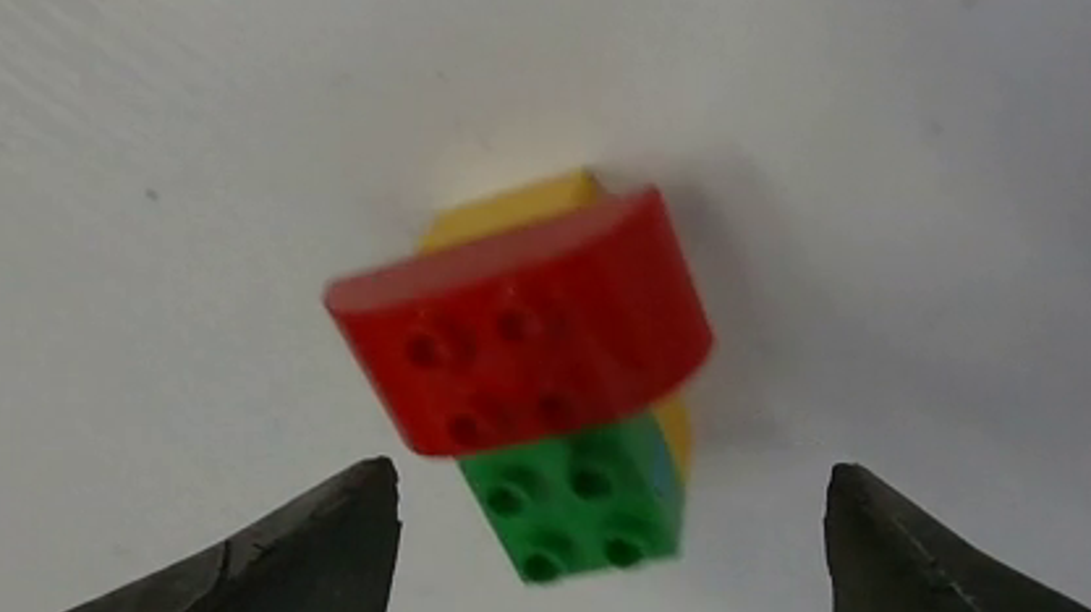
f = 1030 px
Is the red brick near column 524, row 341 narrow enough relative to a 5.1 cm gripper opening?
yes

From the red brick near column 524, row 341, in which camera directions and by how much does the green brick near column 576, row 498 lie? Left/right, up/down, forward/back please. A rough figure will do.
right 1 cm, down 3 cm, forward 1 cm

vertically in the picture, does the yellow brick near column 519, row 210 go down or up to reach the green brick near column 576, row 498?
down

